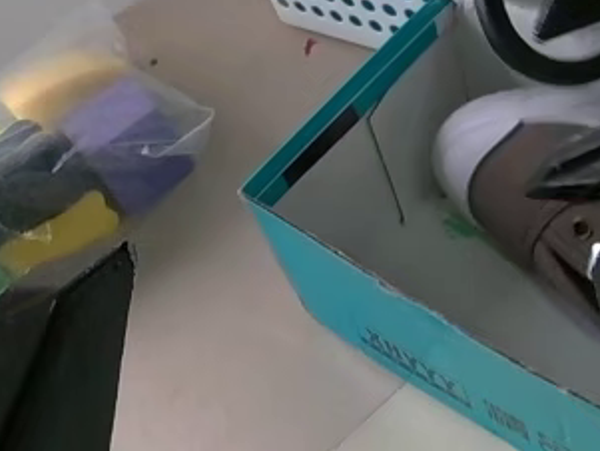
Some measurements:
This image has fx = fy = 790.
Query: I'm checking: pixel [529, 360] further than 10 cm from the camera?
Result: Yes.
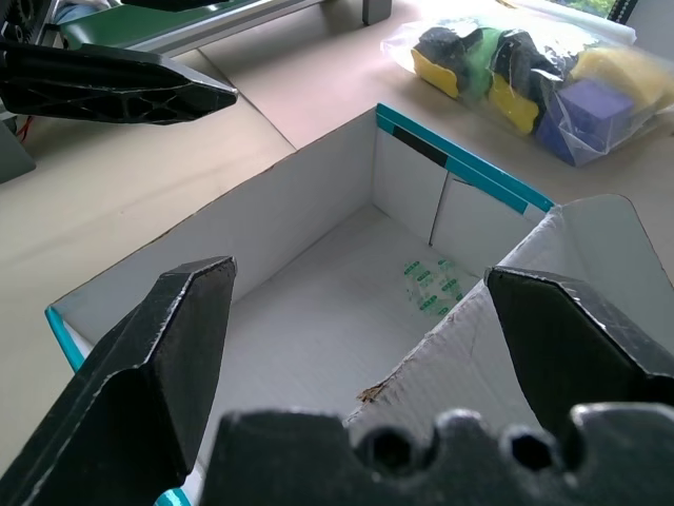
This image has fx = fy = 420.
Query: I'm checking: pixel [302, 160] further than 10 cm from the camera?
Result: Yes.
